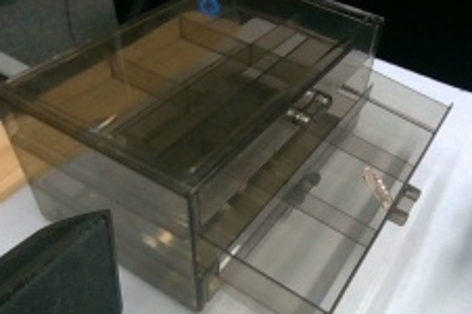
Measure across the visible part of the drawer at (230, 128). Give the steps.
Actual span ~ 23.3 cm
Edges: (97, 42), (381, 226)
Apparent span = sqrt((381 - 97)**2 + (226 - 42)**2) = 338 px
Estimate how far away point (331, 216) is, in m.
0.345
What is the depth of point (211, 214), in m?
0.233
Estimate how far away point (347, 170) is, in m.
0.384
